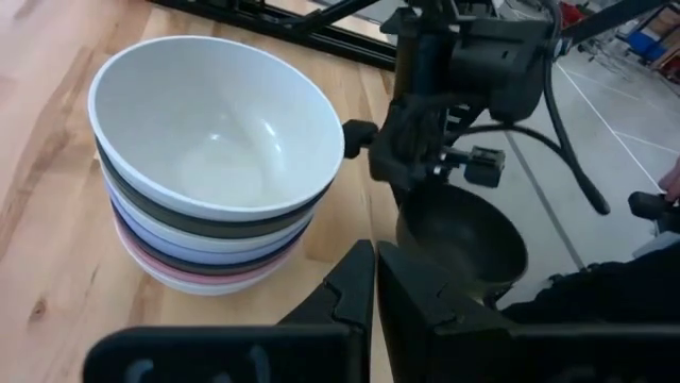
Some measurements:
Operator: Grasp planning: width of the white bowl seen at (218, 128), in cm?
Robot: 14.7 centimeters
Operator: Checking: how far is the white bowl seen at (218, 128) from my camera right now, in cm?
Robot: 28.7 centimeters
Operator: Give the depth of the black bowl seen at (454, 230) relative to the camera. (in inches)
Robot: 14.3 inches
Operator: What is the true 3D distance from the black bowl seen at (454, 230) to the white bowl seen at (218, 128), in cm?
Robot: 25.2 centimeters
